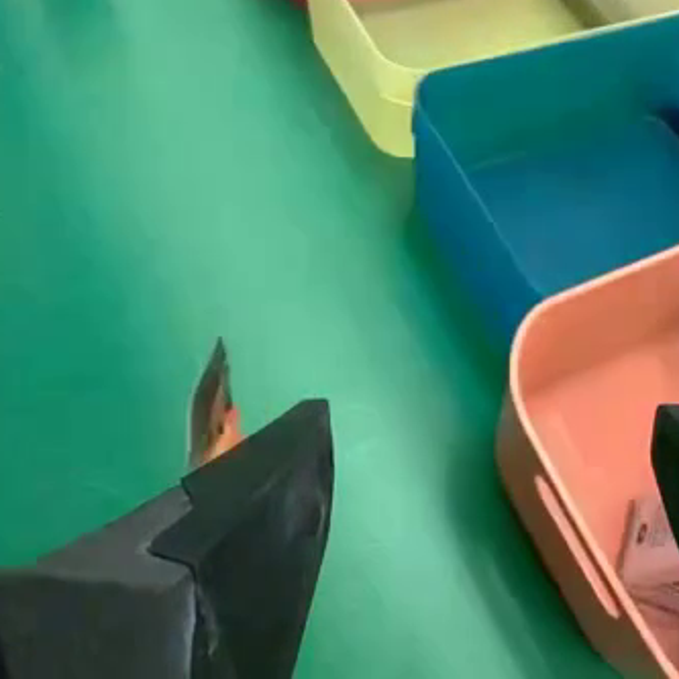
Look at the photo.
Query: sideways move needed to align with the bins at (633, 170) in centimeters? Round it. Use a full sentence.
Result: I need to move sideways to line up with the bins at (633, 170), and the move is 10cm right.
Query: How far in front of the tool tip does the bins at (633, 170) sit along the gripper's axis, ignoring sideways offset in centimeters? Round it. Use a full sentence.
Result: Measured along the approach axis, the fingertips are short of the bins at (633, 170) by 28cm.
